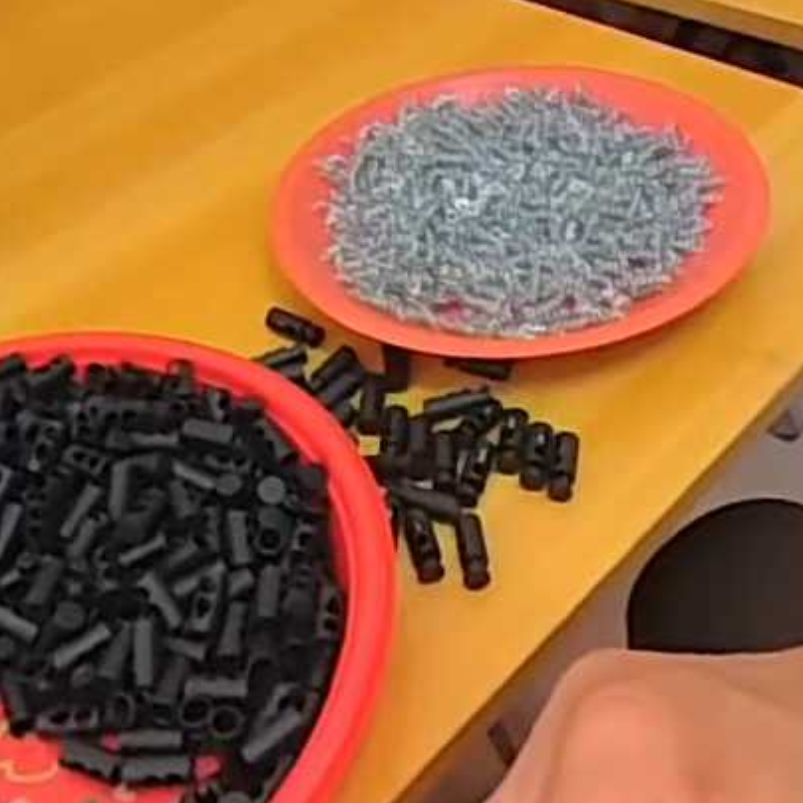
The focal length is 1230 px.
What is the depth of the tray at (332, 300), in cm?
50.7
